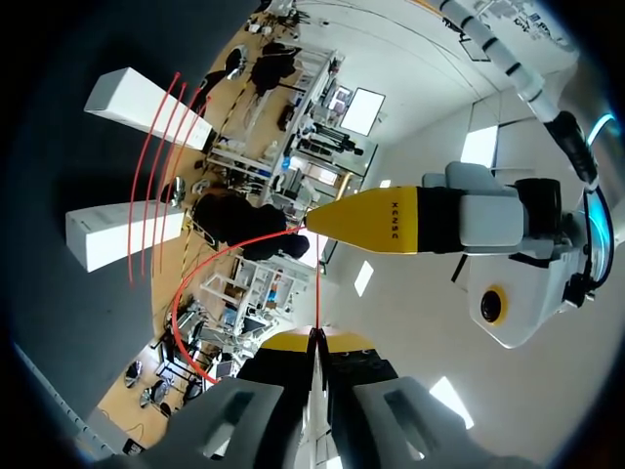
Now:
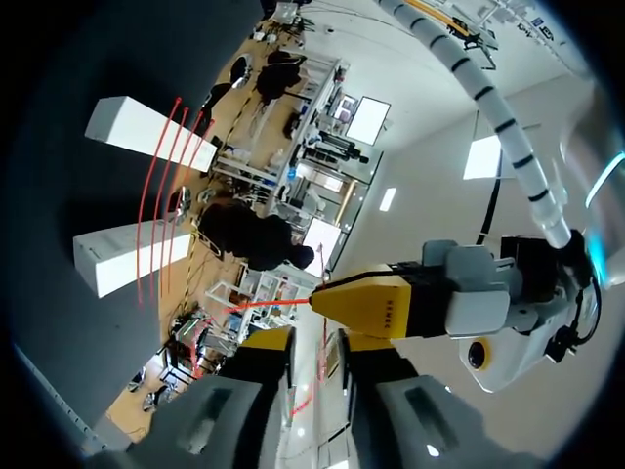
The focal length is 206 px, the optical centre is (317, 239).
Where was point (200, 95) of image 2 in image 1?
[198, 74]
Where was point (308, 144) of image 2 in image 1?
[302, 134]
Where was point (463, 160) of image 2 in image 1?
[458, 151]
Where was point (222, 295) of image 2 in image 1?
[217, 288]
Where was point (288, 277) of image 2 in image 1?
[283, 269]
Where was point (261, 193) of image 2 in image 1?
[255, 185]
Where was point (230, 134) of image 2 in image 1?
[225, 125]
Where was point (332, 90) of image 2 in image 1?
[327, 81]
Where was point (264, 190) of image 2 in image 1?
[258, 181]
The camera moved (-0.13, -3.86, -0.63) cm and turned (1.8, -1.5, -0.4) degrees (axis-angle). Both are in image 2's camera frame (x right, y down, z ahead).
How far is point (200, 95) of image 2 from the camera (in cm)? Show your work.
In image 1: (198, 74)
Lens distortion: too large to triangulate
Depth by eye ≈ 34.3 cm
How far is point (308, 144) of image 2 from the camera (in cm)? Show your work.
In image 1: (302, 134)
Lens distortion: too large to triangulate
Depth by eye ≈ 188.8 cm
